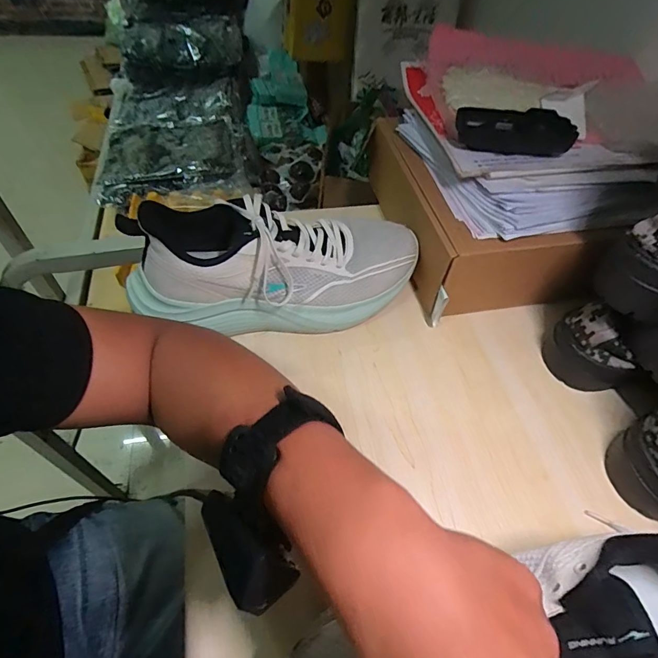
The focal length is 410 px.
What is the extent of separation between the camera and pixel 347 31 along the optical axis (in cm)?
111.3

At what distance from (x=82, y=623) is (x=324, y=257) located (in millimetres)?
443

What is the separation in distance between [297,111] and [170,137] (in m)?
0.42

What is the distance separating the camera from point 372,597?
0.16 m

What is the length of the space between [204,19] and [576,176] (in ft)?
5.54

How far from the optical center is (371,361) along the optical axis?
1.308ft

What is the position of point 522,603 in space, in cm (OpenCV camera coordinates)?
(8.3, 11.8, 17.6)

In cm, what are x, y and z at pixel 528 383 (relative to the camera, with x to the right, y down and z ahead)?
(18.9, 5.2, 39.2)

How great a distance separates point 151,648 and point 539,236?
1.925 feet

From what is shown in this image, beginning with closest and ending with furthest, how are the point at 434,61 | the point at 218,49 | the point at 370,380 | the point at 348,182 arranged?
the point at 370,380, the point at 434,61, the point at 348,182, the point at 218,49

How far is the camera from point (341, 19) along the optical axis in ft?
3.51

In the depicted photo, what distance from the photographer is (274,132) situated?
130.2 cm

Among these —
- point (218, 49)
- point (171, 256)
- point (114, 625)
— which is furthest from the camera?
point (218, 49)

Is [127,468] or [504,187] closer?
[504,187]

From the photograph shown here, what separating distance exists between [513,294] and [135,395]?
0.37 meters

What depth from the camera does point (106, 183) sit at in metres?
1.00

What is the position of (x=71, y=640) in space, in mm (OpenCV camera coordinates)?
(-255, 309, 398)

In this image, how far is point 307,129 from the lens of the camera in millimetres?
1330

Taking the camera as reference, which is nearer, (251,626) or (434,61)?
(251,626)

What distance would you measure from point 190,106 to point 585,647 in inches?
58.19

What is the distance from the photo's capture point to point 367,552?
16.8 centimetres

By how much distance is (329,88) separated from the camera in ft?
4.11

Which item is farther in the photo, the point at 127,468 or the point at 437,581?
the point at 127,468
